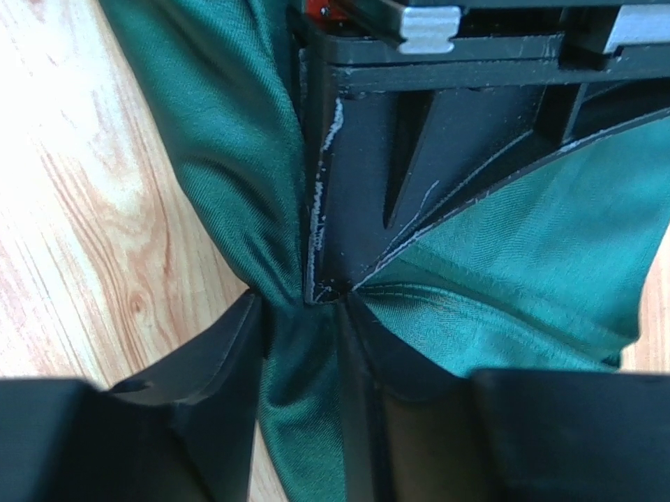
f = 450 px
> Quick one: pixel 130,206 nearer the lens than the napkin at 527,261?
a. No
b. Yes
b.
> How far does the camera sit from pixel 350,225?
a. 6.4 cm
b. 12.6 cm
b.
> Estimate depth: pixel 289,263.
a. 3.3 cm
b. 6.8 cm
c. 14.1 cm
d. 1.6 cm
c.
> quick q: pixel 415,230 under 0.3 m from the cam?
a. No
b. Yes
b.
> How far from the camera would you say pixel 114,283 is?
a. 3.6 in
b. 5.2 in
b.
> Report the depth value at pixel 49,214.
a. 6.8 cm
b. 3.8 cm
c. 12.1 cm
c.
